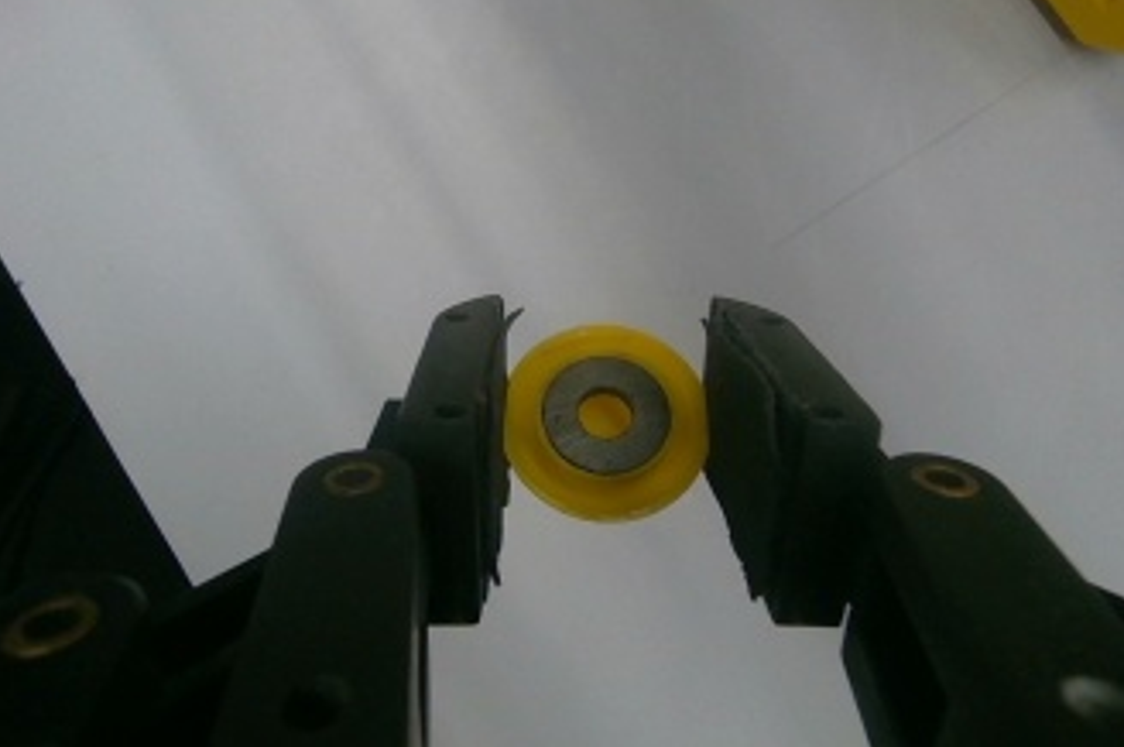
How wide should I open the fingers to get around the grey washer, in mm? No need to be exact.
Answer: approx. 15 millimeters
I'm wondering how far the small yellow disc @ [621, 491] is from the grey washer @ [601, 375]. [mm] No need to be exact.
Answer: approx. 14 millimeters
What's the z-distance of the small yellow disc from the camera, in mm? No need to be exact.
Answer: approx. 91 millimeters
